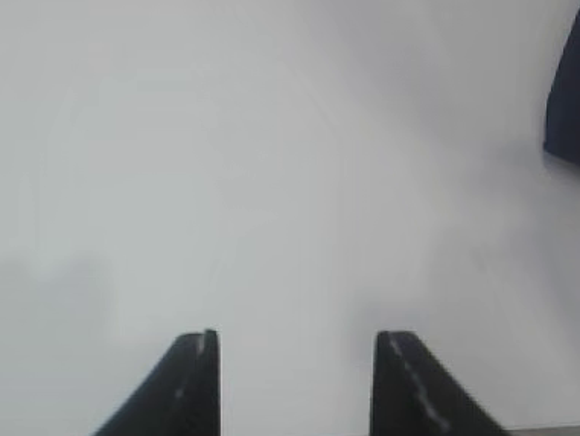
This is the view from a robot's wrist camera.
**Question:** Identify the one closer to the camera: the point at <5, 54> or the point at <133, 221>.
**Answer:** The point at <133, 221>.

**Question:** Identify the one closer to the camera: the point at <465, 272> or the point at <364, 89>.
**Answer:** The point at <465, 272>.

**Question:** How far does the camera sit from the point at <458, 371> (millimeters)?
**Answer:** Roughly 347 millimeters.

**Question:** How far are the point at <458, 371> and the point at <465, 272> from each other (millimeters)?
**Answer:** Roughly 52 millimeters.

**Question:** What's the camera depth reading for the point at <268, 377> (millimeters)?
**Answer:** Roughly 342 millimeters.

**Question:** Would you say the point at <219, 243> sits under 300 millimeters away from the camera? Reply YES or NO.
**Answer:** NO.

**Question:** What is the Euclidean distance between the point at <5, 54> and the point at <364, 89> (millimeters)?
**Answer:** Roughly 216 millimeters.

